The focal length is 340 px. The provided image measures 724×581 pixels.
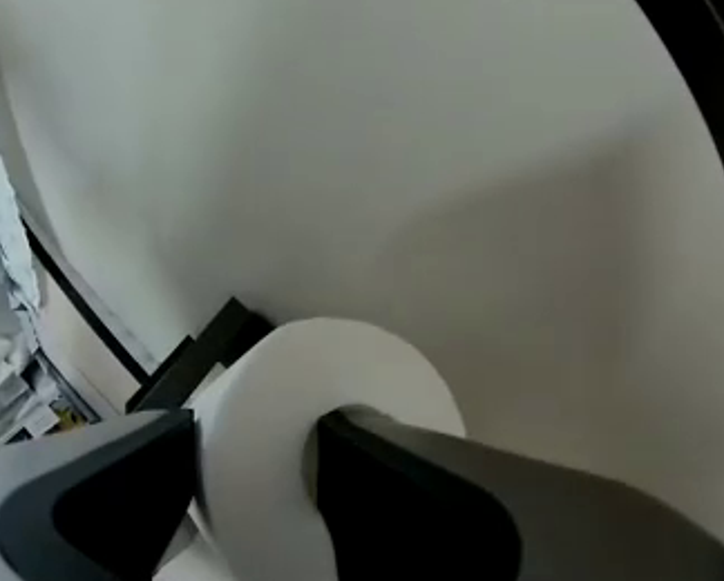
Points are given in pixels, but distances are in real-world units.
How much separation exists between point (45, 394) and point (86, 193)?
3.36 m

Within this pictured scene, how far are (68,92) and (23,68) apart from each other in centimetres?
9.0

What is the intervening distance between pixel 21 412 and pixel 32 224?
289.7 centimetres

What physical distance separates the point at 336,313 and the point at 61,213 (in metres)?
0.47

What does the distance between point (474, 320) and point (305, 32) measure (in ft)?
0.37

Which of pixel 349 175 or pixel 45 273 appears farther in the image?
pixel 45 273

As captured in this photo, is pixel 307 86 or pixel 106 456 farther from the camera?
pixel 307 86

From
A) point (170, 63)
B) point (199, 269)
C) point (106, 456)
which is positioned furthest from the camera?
point (199, 269)

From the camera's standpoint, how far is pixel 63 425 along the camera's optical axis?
7.272ft

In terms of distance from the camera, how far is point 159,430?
0.07 metres

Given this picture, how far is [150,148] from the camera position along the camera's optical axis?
0.479 feet

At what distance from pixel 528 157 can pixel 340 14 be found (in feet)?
0.20

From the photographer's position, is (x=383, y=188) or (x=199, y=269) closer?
(x=383, y=188)

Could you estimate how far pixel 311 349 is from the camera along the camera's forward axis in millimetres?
104

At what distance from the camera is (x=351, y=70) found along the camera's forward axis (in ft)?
0.27

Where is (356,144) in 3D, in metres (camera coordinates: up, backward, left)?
(0.045, -0.099, 0.000)

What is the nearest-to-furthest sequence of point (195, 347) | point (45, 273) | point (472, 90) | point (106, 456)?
point (106, 456), point (472, 90), point (195, 347), point (45, 273)

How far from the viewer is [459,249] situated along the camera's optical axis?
0.11 metres

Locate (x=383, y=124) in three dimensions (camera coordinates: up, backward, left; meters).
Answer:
(0.047, -0.091, -0.008)

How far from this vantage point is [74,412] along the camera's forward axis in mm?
2305

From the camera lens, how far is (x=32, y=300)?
79.2 centimetres

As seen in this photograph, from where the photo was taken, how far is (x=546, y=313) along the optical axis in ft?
0.37

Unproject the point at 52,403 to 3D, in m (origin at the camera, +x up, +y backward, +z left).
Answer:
(-1.151, -2.189, 2.707)
